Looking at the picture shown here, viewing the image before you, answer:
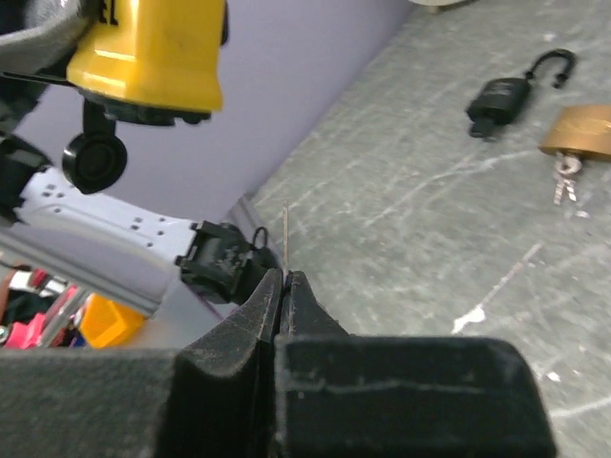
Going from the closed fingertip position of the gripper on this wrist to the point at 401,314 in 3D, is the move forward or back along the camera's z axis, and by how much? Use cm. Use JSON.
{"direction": "forward", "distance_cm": 28.0}

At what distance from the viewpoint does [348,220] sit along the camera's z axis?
56.9cm

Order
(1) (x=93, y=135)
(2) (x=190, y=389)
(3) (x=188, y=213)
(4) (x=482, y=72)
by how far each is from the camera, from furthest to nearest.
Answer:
(3) (x=188, y=213), (4) (x=482, y=72), (1) (x=93, y=135), (2) (x=190, y=389)

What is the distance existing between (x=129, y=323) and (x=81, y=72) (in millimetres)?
809

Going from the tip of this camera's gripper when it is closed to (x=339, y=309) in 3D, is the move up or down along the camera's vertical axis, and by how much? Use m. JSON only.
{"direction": "down", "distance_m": 0.078}

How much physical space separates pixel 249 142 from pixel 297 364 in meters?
0.773

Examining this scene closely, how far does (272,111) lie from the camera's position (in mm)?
765

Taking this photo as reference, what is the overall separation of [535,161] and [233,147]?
518 millimetres

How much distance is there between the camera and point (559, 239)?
356 millimetres

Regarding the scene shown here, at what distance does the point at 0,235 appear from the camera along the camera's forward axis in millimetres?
665

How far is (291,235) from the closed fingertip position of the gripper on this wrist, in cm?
49.6

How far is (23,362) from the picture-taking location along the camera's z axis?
3.3 centimetres

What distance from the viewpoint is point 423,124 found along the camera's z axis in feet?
1.851

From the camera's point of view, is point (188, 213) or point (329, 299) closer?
point (329, 299)

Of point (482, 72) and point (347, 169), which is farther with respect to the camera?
point (347, 169)

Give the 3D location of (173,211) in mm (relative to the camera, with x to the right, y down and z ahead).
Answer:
(-252, -34, 789)

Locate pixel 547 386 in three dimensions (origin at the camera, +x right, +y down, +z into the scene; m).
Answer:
(0.179, 0.117, 0.306)

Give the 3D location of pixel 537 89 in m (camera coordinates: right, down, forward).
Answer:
(0.259, -0.156, 0.458)

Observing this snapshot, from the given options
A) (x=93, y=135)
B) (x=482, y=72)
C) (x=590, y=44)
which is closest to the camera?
(x=93, y=135)

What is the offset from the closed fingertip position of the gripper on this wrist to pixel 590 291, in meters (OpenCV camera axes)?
(0.227, 0.030, 0.170)

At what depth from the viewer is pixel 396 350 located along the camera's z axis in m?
0.033

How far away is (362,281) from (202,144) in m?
0.420

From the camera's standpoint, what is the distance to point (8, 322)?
1.362 metres

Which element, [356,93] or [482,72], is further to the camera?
[356,93]

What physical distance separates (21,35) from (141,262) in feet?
2.365

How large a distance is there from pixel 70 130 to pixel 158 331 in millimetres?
384

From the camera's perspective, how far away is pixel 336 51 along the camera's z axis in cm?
75.7
